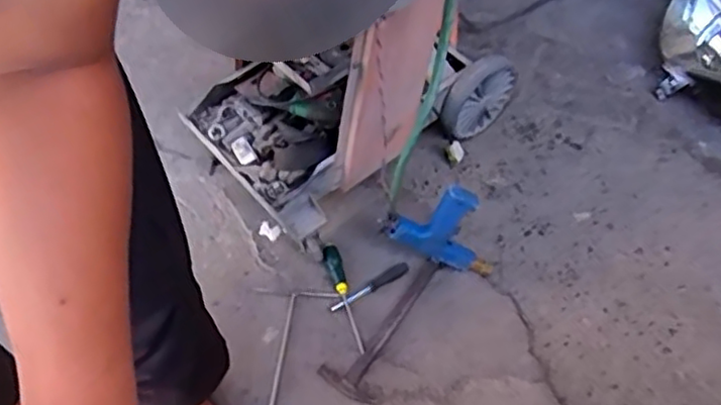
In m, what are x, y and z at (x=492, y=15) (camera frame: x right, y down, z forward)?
(0.336, -0.476, 1.671)

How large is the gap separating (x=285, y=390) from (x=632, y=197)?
0.79 metres

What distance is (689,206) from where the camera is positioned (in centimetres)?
131.0

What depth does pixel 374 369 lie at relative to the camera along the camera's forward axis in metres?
1.16

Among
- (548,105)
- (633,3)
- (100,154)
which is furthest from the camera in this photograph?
(633,3)

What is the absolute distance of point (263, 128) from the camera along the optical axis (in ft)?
4.35

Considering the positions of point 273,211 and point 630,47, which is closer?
point 273,211

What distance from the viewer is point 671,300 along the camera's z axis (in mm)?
1208

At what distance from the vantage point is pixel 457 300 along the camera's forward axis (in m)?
1.24

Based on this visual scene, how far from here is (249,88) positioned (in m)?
1.34

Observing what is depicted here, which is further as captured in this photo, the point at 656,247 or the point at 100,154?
the point at 656,247

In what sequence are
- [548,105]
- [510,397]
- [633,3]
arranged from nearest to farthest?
[510,397], [548,105], [633,3]

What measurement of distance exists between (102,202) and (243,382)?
837 mm

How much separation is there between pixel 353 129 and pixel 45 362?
876 millimetres

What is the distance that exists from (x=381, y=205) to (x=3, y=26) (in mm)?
1025

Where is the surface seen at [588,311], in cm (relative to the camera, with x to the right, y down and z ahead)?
(42.7, 20.4, 122.0)

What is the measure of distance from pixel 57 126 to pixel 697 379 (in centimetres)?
113.1

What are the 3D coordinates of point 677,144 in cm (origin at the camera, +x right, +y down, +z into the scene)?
(68.1, -12.4, 139.5)

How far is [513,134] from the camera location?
1436mm

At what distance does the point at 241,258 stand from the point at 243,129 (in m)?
0.26

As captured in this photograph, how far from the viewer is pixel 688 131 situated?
1.49 m

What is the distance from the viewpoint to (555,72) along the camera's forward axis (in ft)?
5.16

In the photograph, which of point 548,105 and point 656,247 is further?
point 548,105
